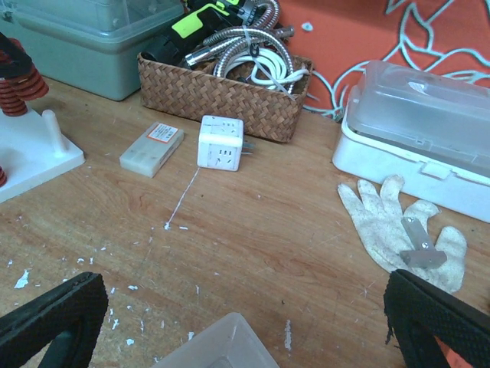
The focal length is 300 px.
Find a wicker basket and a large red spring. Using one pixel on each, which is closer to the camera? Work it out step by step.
Wicker basket: pixel (187, 93), depth ≈ 45.5 cm
Large red spring: pixel (27, 87), depth ≈ 28.5 cm
Comparison: 28.5 < 45.5
Closer to the camera: large red spring
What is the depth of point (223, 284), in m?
0.30
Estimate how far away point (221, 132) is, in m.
0.39
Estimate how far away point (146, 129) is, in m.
0.46
